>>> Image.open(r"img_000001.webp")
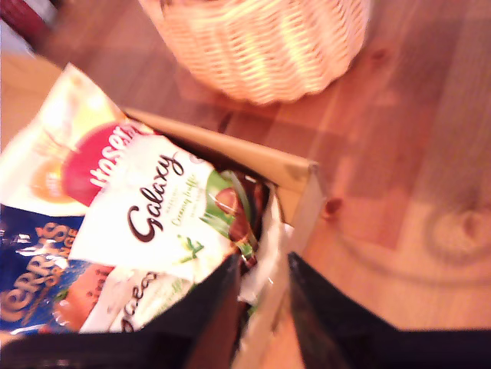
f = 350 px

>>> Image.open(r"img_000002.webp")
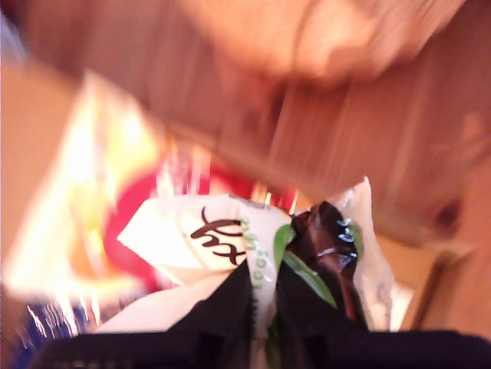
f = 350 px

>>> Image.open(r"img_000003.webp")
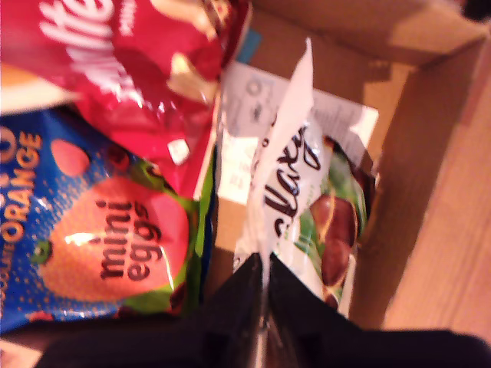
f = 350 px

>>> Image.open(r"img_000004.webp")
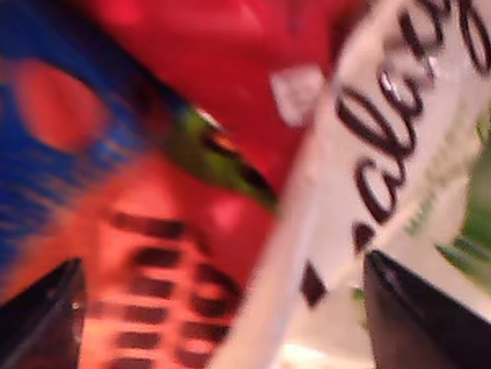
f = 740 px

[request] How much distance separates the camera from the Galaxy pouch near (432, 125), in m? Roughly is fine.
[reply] 0.16 m
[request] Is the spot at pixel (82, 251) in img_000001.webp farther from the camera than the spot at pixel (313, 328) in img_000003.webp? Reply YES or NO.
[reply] YES
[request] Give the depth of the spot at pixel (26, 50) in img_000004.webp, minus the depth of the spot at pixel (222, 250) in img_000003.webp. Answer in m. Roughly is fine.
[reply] -0.08 m
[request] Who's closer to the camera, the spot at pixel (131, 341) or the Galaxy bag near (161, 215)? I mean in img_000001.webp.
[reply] the spot at pixel (131, 341)
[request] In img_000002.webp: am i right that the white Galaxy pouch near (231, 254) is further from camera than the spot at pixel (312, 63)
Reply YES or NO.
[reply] NO
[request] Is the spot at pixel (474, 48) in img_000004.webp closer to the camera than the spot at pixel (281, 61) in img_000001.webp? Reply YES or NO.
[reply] YES
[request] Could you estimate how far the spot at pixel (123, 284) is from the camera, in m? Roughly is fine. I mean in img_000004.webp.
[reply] 0.14 m
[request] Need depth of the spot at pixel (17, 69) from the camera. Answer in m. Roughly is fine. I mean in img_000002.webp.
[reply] 0.23 m
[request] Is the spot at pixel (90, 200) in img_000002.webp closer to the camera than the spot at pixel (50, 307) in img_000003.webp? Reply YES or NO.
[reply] NO
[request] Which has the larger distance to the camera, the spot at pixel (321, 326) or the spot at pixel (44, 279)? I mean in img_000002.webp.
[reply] the spot at pixel (44, 279)
